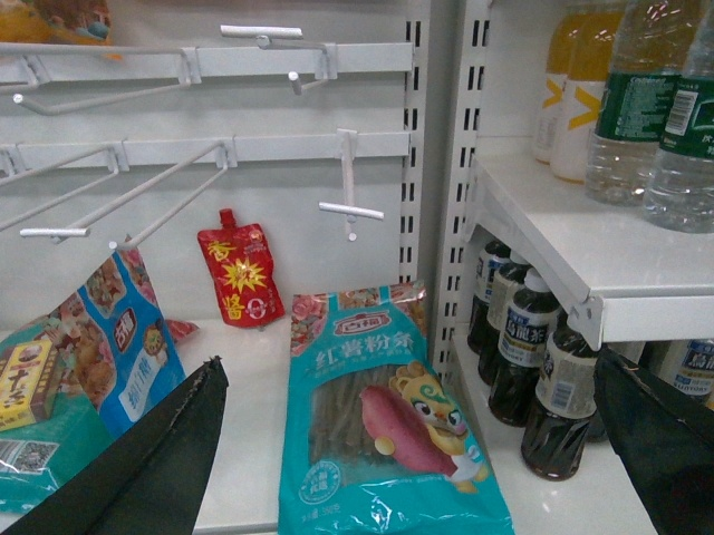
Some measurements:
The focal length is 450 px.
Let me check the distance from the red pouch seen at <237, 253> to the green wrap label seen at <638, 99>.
49.5 centimeters
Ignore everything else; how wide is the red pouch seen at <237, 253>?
8.9 centimeters
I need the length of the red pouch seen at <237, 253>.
17.5 centimeters
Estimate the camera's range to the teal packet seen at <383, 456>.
41.5 centimeters
